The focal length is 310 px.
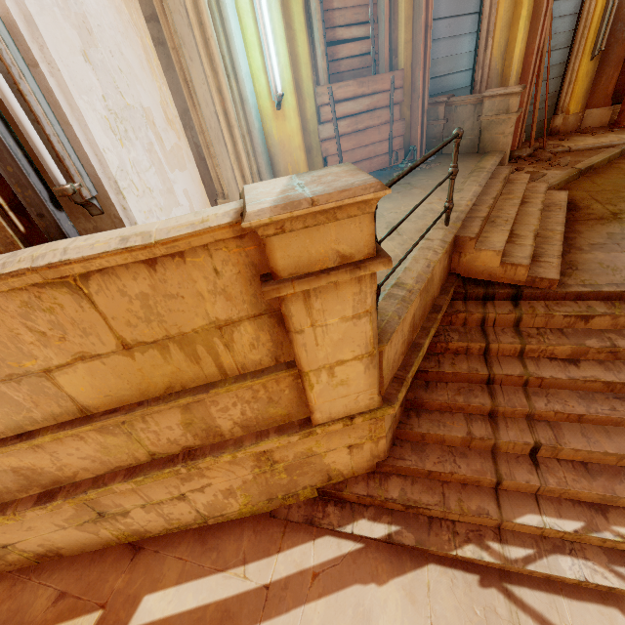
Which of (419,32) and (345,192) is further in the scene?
(419,32)

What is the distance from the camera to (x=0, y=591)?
2.97m

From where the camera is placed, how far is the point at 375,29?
5.05m

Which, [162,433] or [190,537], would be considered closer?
[162,433]

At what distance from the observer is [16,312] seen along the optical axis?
1695 mm

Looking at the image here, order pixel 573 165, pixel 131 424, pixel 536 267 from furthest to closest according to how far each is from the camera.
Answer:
pixel 573 165
pixel 536 267
pixel 131 424

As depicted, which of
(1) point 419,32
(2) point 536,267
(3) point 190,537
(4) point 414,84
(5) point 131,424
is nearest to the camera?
(5) point 131,424

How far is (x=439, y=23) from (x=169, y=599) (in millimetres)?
8961

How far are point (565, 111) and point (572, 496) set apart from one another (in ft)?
30.1

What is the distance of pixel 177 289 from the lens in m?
1.81

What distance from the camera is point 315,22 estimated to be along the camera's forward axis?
454cm

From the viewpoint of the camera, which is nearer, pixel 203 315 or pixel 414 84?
pixel 203 315

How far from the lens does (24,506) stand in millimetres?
2457

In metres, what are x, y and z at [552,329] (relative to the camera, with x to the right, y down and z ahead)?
(2.70, 0.19, 3.53)

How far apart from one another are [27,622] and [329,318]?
12.7 ft

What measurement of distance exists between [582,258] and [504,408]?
229cm

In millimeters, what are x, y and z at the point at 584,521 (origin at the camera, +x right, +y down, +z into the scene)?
(2461, 1896, 2828)

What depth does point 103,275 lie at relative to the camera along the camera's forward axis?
168 centimetres

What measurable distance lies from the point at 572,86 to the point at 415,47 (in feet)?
17.0

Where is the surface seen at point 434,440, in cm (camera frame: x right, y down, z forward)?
(132, 140, 340)

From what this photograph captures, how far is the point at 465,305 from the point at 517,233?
4.33 feet

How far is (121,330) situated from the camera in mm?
1888

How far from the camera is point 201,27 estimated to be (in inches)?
146
